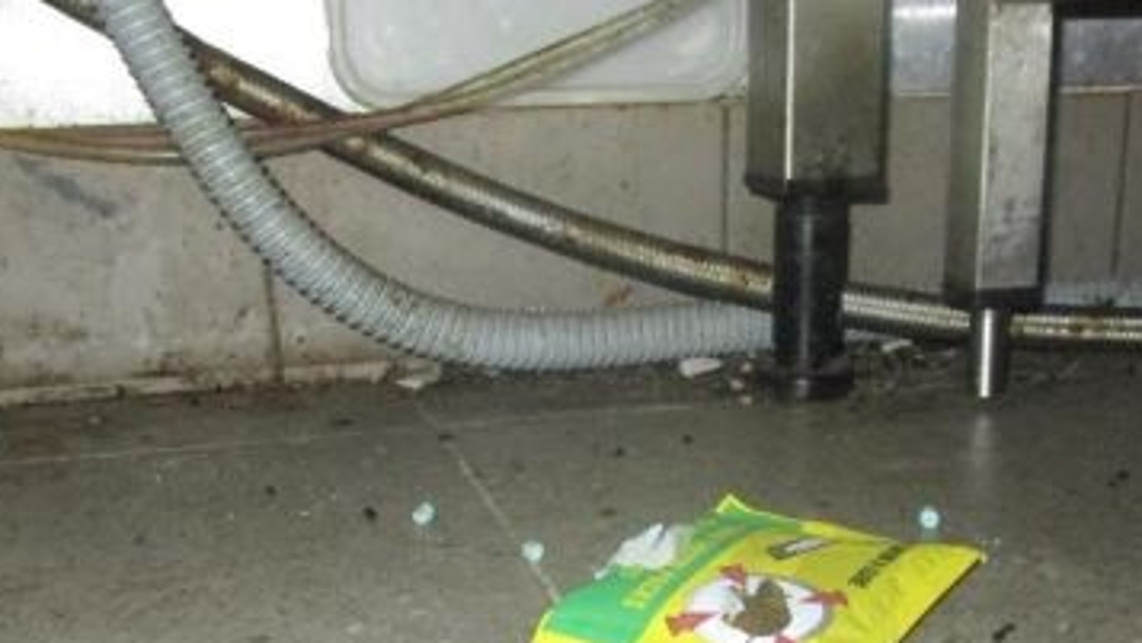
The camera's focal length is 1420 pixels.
Operator: Okay, and how long is the black metal pipe @ column 810, row 295? Use a full sentence.
Robot: The maximum extent of the black metal pipe @ column 810, row 295 is roughly 8.5 centimeters.
